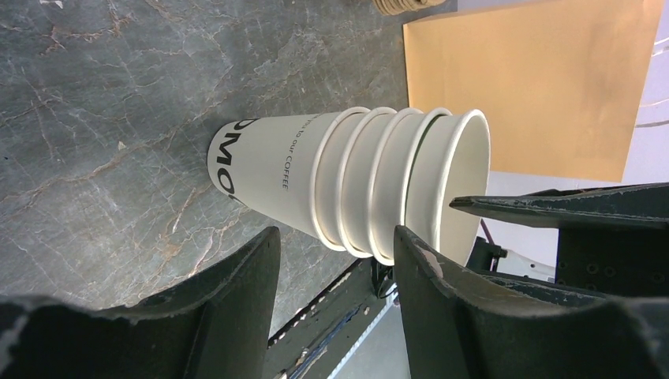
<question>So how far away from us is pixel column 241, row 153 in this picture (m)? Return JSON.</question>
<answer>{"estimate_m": 0.219}</answer>
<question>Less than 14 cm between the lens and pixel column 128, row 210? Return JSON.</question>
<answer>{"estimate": false}</answer>
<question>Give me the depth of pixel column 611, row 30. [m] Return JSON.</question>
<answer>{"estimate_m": 0.348}</answer>
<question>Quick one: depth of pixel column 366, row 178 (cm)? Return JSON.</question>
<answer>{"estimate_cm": 15.7}</answer>
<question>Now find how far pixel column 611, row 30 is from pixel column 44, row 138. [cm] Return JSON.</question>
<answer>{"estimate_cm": 48.5}</answer>
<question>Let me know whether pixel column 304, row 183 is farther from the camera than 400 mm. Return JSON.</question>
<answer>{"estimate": false}</answer>
